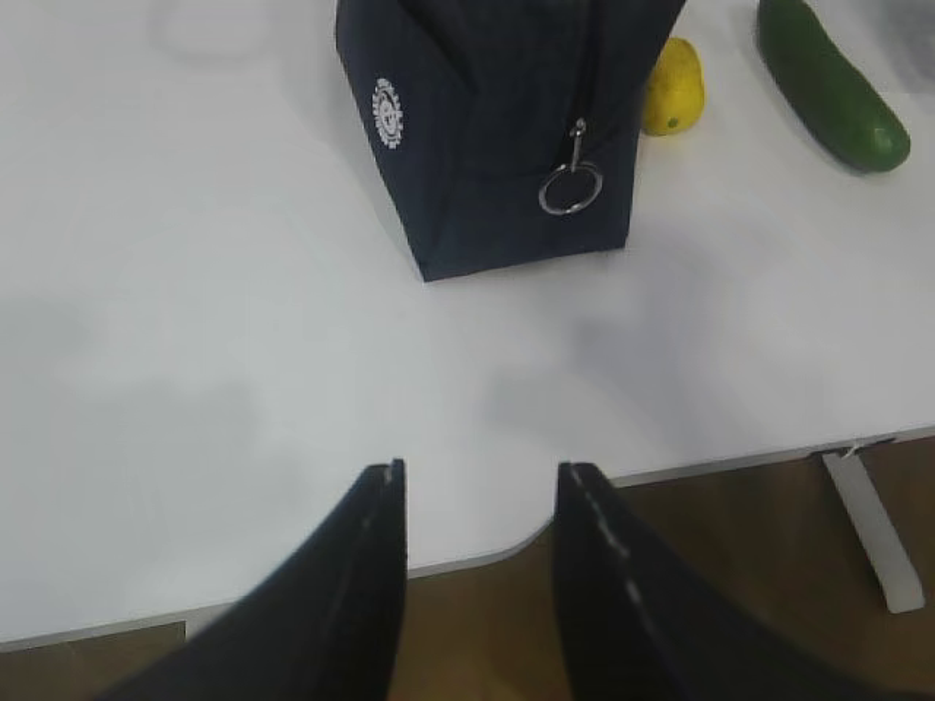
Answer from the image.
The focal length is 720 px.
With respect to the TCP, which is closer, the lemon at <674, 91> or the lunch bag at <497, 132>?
The lunch bag
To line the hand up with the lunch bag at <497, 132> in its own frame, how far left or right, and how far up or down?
Right: 9 mm and up: 41 mm
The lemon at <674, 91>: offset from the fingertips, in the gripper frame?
Right: 119 mm, up: 49 mm and forward: 354 mm
